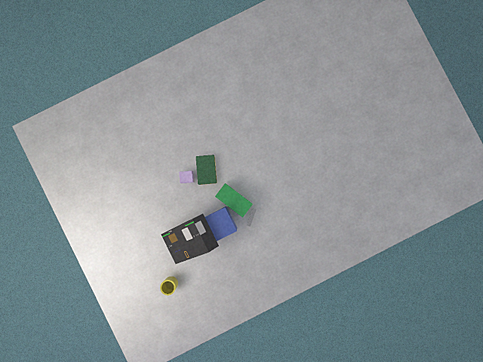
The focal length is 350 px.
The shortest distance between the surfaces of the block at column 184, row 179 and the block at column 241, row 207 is 0.087 m.
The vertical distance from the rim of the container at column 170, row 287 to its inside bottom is 0.052 m.
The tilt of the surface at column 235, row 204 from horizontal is 0 degrees.
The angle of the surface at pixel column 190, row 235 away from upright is 47 degrees.
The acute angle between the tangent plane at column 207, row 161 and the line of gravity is 90 degrees.
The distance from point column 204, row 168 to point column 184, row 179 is 0.073 m.
